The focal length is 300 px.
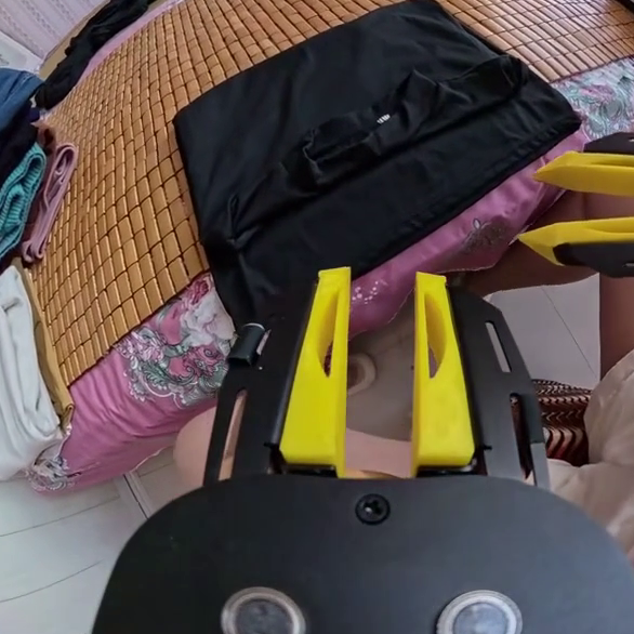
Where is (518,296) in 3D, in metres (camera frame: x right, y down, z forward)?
(0.555, -0.042, 0.718)

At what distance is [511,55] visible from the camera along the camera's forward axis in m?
0.23

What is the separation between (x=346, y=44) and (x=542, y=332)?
82.6 centimetres

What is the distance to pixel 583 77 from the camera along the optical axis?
22.8 cm

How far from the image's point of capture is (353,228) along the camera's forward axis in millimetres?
298

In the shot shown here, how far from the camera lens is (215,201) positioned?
334 millimetres

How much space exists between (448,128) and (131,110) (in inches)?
23.24

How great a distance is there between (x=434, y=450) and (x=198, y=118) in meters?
0.46

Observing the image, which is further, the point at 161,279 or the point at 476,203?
the point at 161,279

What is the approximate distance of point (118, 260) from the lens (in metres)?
0.40

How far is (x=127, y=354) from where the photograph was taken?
386 mm

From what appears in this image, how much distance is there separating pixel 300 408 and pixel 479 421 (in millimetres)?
44

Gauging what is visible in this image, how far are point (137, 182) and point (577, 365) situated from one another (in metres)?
1.10

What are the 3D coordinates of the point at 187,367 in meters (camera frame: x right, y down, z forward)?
(-0.159, 0.063, 0.363)

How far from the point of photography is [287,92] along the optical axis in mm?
327

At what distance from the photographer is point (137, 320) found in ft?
1.25

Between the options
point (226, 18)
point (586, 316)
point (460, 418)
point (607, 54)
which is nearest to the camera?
point (460, 418)

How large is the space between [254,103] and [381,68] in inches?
6.83

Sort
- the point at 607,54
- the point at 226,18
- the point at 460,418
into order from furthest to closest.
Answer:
the point at 226,18 > the point at 607,54 > the point at 460,418

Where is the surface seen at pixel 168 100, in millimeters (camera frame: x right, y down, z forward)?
(-288, -362, 427)

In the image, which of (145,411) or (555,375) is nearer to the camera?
(145,411)

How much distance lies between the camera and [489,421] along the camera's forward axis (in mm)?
64

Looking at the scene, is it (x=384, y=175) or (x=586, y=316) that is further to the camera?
(x=586, y=316)
